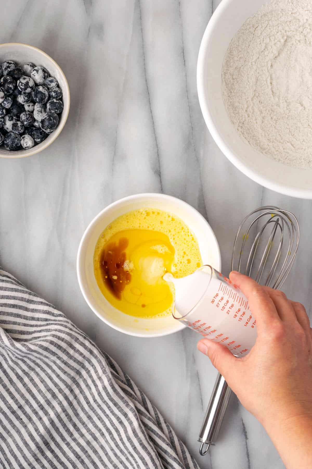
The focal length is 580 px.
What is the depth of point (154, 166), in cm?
58.3
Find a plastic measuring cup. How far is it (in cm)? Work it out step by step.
Pixel: (214, 309)
Endpoints: (166, 274), (253, 345)
Span in pixels = √((253 − 166)² + (345 − 274)²) = 112 px
True span ≈ 9.1 cm
Distance from the camera = focal length × true span ÷ span in pixels = 580 × 9.1 ÷ 112 = 47.1 cm
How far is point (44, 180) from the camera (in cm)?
59.0
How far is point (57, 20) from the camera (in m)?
0.577
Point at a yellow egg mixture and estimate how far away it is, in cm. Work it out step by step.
Pixel: (144, 261)
Endpoints: (115, 307), (173, 214)
Span in pixels = √((173 − 115)² + (307 − 214)²) = 110 px
True span ≈ 10.8 cm
Distance from the camera = focal length × true span ÷ span in pixels = 580 × 10.8 ÷ 110 = 56.9 cm
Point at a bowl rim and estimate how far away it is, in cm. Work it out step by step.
Pixel: (90, 229)
Endpoints: (102, 320), (167, 195)
Span in pixels = √((167 − 102)² + (320 − 195)²) = 141 px
True span ≈ 13.1 cm
Distance from the camera = focal length × true span ÷ span in pixels = 580 × 13.1 ÷ 141 = 53.9 cm
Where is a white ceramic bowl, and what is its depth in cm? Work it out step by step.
Pixel: (89, 248)
Endpoints: (100, 317), (180, 201)
Span in pixels = √((180 − 100)² + (317 − 201)²) = 141 px
True span ≈ 13.6 cm
Distance from the camera = focal length × true span ÷ span in pixels = 580 × 13.6 ÷ 141 = 55.9 cm
